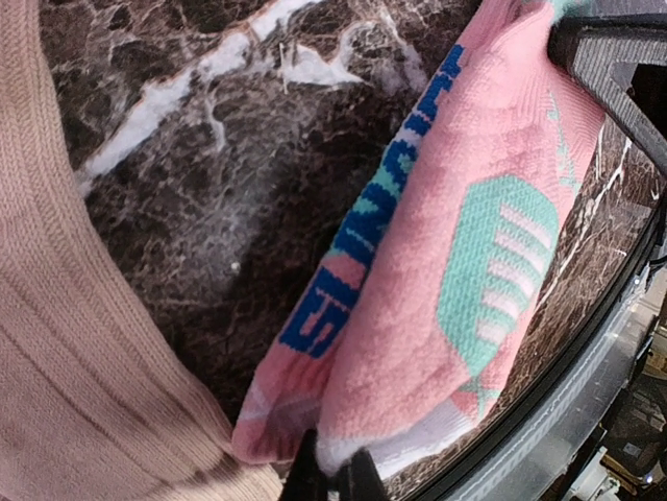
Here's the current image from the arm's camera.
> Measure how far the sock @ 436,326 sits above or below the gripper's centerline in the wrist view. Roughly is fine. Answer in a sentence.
In the tool frame, the sock @ 436,326's up/down displacement from the approach line is 5 centimeters up.
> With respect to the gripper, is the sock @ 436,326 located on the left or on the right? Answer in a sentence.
With the gripper as reference, the sock @ 436,326 sits to the right.
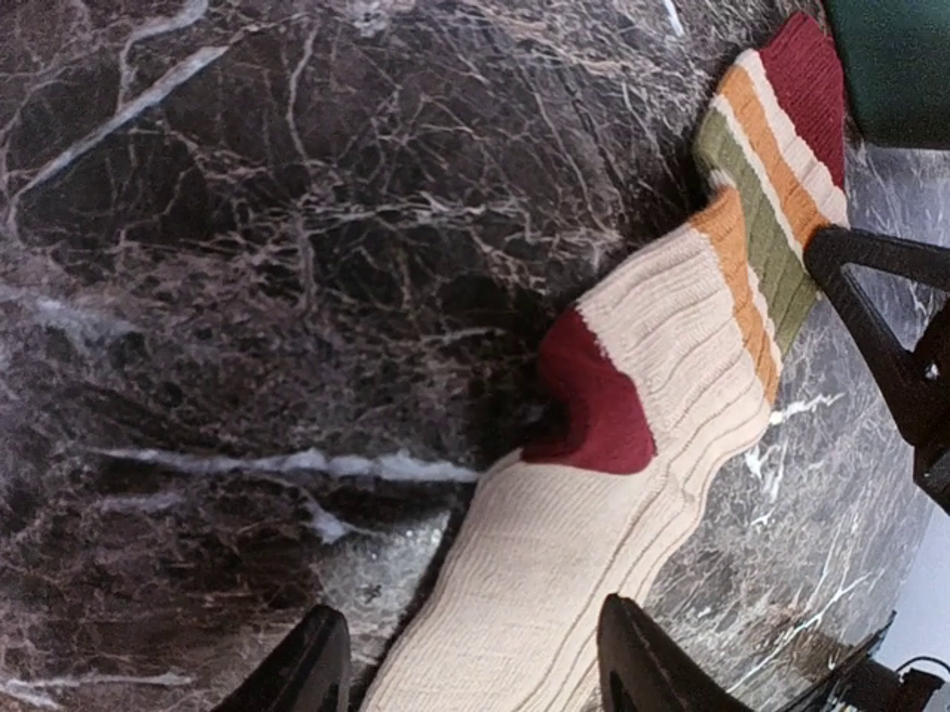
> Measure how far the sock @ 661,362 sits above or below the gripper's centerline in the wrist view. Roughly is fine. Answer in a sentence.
In the tool frame, the sock @ 661,362's up/down displacement from the approach line is 4 centimeters up.
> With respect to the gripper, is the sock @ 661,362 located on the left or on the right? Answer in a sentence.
With the gripper as reference, the sock @ 661,362 sits to the right.
